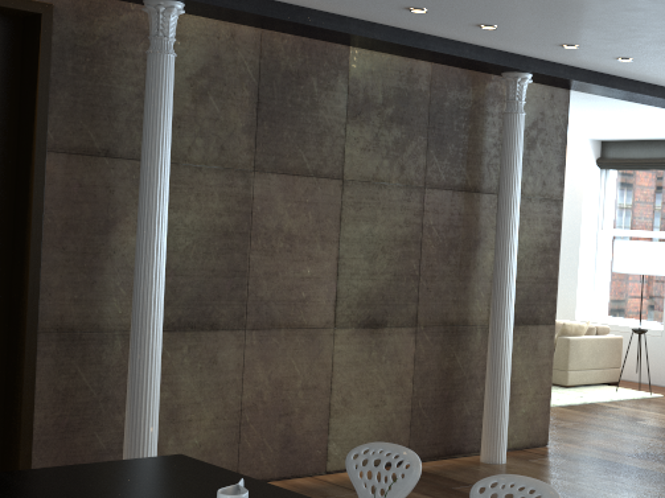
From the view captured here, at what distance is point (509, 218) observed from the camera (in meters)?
8.56

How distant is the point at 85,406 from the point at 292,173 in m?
1.98

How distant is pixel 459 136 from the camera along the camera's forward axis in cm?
860

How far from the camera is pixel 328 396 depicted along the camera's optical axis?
313 inches

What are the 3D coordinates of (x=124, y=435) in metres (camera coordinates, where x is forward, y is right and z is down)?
(6.80, -1.17, 1.06)

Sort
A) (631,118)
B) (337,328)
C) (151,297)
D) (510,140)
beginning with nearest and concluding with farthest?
(151,297), (337,328), (510,140), (631,118)

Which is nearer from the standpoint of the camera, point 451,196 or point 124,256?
point 124,256

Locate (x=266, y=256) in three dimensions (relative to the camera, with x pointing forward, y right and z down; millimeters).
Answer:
(7582, -417, 52)

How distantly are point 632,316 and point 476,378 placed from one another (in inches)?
246

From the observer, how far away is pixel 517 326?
9.10 metres

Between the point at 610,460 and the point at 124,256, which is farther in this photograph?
the point at 610,460

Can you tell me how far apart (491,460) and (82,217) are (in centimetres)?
359

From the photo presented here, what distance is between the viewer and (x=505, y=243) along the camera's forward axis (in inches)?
337

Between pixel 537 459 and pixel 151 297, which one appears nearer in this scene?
pixel 151 297

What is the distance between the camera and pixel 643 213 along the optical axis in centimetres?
1445

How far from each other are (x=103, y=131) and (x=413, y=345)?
2.80 metres

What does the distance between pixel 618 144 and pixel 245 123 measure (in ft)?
27.5

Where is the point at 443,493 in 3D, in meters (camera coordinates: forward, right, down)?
(7.55, 0.72, 1.59)

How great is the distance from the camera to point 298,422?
25.6 feet

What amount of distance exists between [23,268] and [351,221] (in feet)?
7.47

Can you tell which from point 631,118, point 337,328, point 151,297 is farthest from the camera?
point 631,118

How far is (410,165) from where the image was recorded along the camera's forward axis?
8.31 m

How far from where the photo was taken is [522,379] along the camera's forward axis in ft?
30.1
